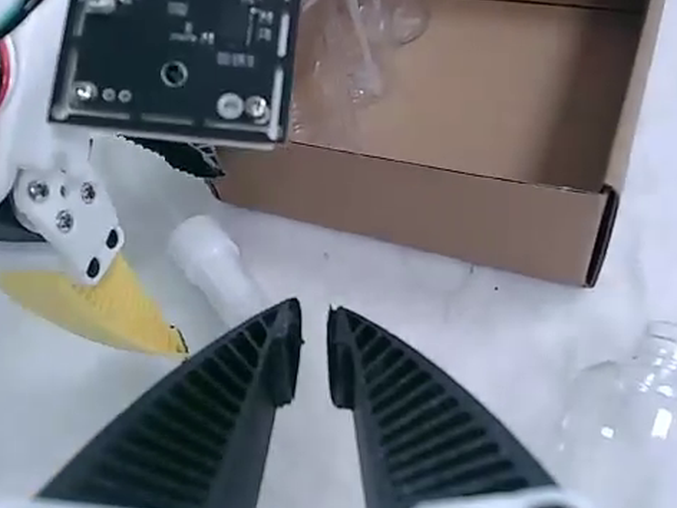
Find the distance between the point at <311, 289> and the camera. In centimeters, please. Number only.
24.5
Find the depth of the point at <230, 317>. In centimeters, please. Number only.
24.1
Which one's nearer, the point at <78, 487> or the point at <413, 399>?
point at <78, 487>
